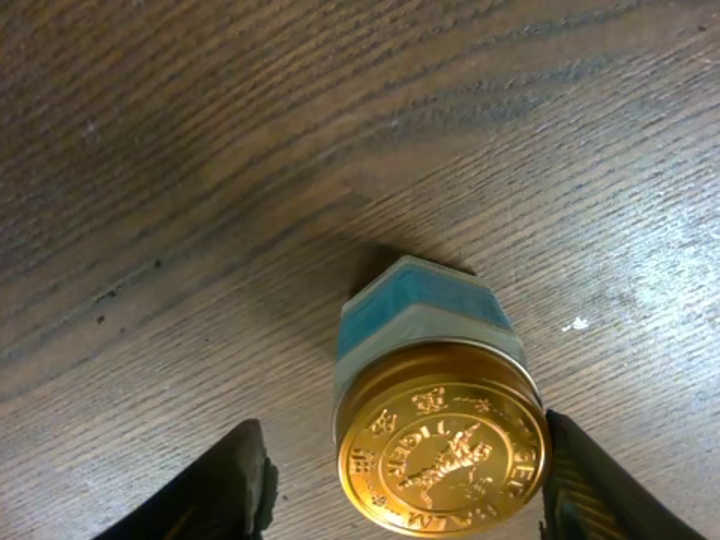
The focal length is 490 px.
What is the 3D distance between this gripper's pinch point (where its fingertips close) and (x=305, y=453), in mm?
64

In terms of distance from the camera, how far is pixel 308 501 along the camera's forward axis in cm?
15.8

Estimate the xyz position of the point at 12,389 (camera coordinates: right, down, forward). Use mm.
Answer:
(-99, 34, 143)

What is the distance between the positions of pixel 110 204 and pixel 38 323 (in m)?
0.042

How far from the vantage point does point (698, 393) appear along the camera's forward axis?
141 mm

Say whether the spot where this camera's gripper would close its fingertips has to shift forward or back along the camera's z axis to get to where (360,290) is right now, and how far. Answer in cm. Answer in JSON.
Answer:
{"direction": "forward", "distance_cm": 3.5}

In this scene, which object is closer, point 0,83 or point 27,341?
point 0,83

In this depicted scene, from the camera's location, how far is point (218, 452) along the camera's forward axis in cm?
7.8

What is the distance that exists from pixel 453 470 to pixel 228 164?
0.084 metres

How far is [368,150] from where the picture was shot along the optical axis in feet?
0.382

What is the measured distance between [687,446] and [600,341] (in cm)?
5.3

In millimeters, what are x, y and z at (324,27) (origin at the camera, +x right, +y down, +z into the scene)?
(-8, -53, 107)

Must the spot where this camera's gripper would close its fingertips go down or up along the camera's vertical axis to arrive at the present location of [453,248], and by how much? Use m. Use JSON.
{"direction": "up", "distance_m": 0.040}

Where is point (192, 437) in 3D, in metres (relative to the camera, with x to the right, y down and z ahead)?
(-0.050, 0.050, 0.149)

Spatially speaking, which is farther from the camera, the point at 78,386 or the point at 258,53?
the point at 78,386

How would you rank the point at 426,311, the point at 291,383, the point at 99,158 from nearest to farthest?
the point at 426,311 → the point at 99,158 → the point at 291,383

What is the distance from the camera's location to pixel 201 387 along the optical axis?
0.142m

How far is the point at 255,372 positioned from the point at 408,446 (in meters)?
0.069

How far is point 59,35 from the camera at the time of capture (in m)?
0.108

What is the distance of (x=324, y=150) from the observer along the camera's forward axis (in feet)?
0.382

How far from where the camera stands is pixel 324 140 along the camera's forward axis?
0.379ft

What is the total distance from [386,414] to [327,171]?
6.2 cm

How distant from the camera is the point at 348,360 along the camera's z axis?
0.100 metres

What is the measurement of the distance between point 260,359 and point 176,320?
25 mm

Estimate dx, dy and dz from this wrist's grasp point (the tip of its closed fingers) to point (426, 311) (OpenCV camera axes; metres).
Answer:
(0.009, -0.026, 0.001)

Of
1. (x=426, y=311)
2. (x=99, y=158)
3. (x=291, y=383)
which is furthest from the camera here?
(x=291, y=383)

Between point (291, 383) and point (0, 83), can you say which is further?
point (291, 383)
